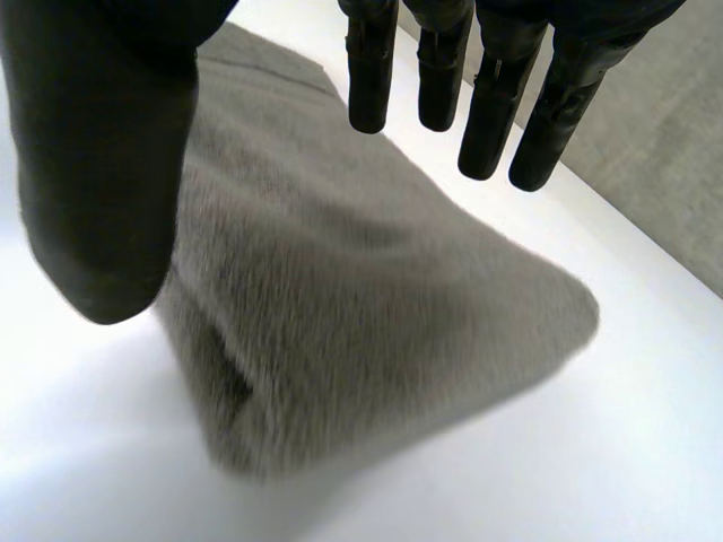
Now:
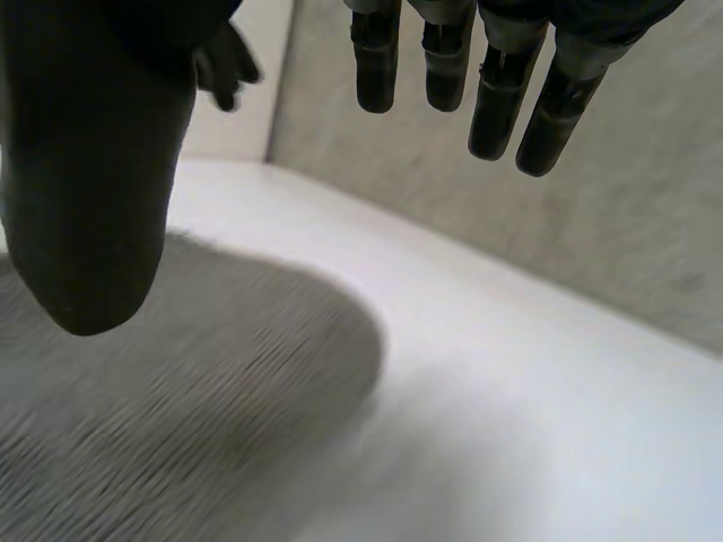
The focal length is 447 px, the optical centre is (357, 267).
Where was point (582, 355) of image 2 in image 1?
[631, 293]
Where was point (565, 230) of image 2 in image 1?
[667, 166]
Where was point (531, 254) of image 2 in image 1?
[618, 182]
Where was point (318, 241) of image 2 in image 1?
[402, 102]
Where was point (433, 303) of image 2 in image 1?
[499, 198]
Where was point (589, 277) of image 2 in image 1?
[671, 223]
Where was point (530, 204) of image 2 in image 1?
[641, 127]
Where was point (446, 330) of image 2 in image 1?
[504, 227]
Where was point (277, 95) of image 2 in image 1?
out of view
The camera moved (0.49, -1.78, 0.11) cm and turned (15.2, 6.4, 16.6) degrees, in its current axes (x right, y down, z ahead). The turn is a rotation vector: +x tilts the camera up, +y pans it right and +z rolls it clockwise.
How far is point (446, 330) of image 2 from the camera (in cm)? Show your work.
In image 1: (504, 227)
Lens distortion: small
With the camera's turn undone = (504, 227) rotated by (-15.2, -6.4, -16.6) degrees = (451, 312)
Shift in y = 312 - 330 = -18 px
Pixels from centre = 312 - 267 = 45 px
Depth = (focal length * move down - pixels from centre * move ahead) / shift = (447 * (-1.78) - 45 * 0.11) / (-18) = (-795.66 - 4.95) / (-18) = -800.61 / (-18) = 44.5 cm
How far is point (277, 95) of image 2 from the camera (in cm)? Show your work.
In image 1: out of view, so can't triangulate
Estimated depth: about 91.6 cm
